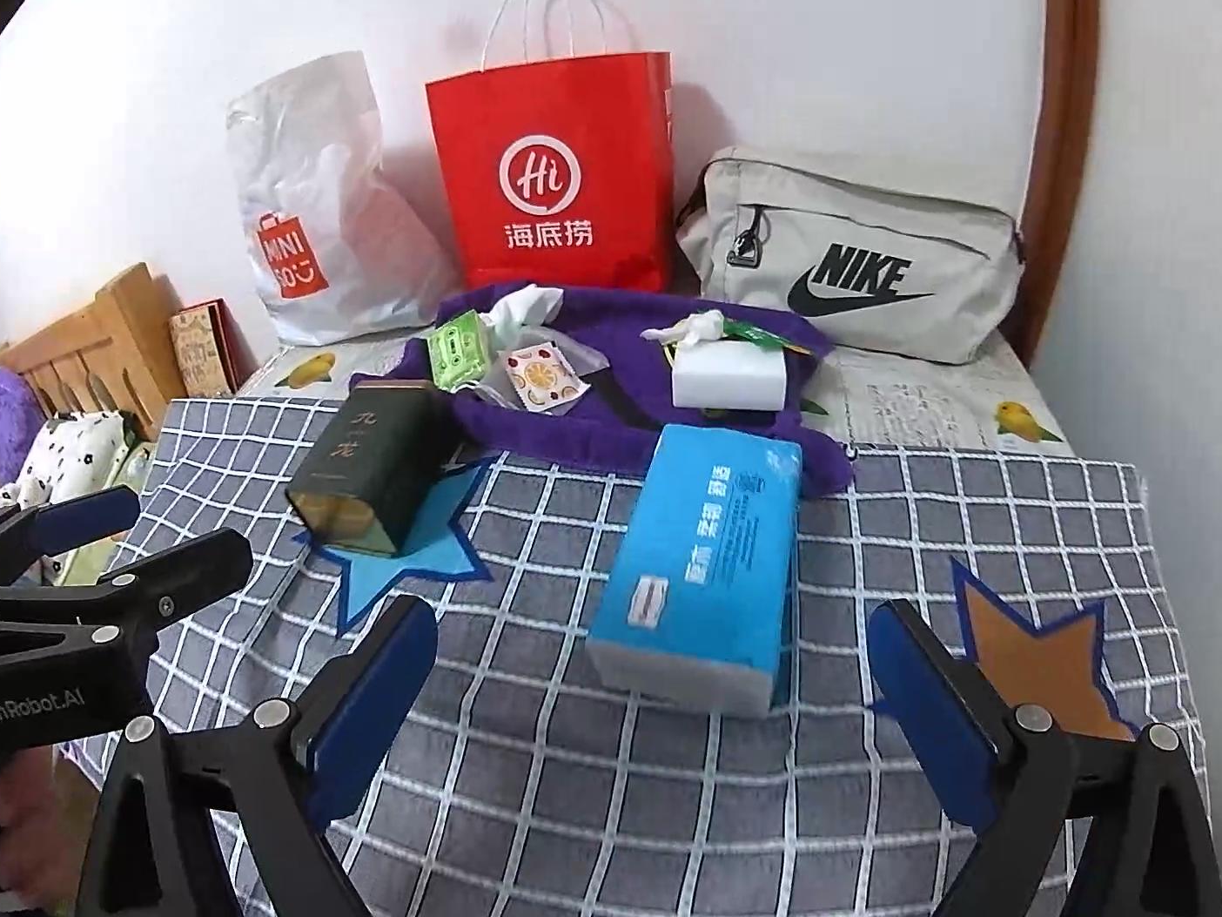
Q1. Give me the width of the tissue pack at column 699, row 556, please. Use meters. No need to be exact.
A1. roughly 0.09 m

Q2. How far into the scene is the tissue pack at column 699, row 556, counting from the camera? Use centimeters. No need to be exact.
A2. roughly 26 cm

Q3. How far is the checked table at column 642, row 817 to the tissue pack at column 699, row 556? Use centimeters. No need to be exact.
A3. roughly 13 cm

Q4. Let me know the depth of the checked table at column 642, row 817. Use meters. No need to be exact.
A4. roughly 0.21 m

